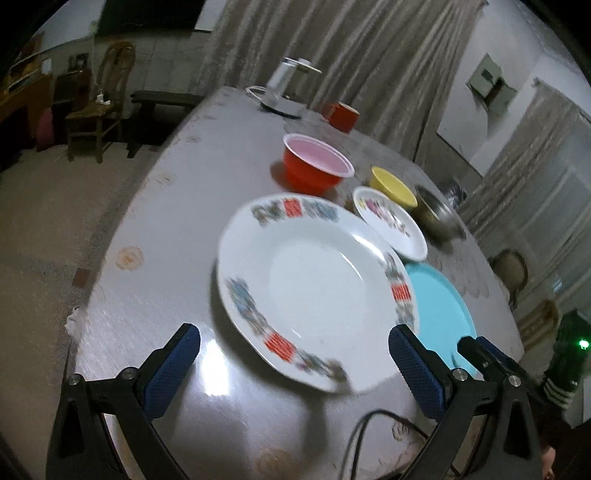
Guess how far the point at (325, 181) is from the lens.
roughly 308 millimetres
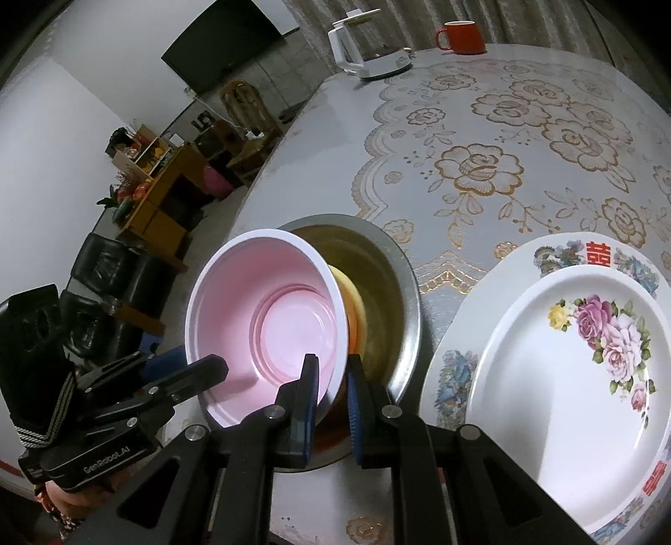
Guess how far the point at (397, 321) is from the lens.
roughly 133 millimetres
